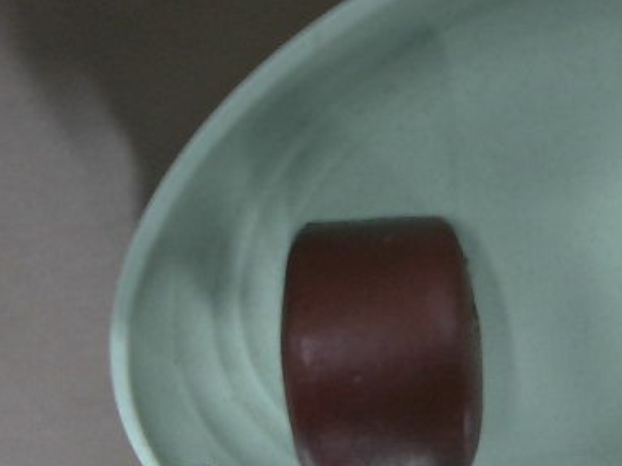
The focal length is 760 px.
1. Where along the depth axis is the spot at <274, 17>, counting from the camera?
128mm
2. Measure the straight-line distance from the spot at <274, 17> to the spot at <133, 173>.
42mm
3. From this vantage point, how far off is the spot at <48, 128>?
142mm
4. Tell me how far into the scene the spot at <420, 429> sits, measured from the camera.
139mm
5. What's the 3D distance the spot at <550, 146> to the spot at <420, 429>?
58mm
